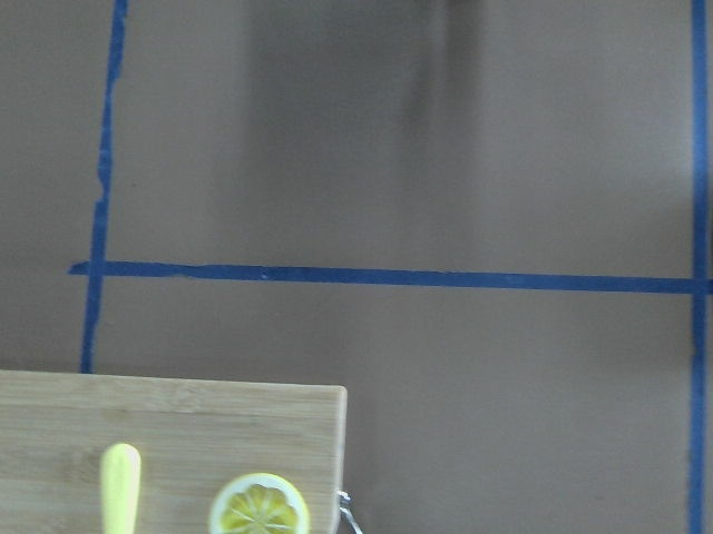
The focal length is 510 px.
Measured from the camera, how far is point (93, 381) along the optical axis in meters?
0.324

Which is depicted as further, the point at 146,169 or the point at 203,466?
the point at 146,169

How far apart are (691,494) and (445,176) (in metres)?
0.263

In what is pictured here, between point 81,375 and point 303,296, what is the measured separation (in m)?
0.149

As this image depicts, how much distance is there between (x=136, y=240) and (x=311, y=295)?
124 millimetres

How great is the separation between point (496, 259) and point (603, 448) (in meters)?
0.141

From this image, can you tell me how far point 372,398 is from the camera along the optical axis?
33.8cm

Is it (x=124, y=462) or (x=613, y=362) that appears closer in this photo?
(x=124, y=462)

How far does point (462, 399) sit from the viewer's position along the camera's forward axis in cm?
33.8

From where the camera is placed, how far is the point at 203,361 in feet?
1.118

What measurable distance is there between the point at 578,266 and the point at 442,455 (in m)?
0.154

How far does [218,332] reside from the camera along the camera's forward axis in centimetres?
34.2

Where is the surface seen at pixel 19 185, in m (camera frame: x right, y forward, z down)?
(-0.231, 0.351, -0.055)

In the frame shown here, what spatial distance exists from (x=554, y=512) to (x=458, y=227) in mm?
195

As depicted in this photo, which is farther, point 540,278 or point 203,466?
point 540,278

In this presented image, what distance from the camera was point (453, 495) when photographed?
334 mm

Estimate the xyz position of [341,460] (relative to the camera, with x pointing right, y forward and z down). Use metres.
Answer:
(-0.011, 0.335, 0.127)

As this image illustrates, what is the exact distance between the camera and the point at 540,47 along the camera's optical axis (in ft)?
1.159

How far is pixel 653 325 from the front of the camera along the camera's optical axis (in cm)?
34.0

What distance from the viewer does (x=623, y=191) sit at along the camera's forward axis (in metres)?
0.346

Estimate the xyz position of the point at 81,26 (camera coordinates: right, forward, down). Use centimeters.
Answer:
(-19.3, 35.8, -16.7)
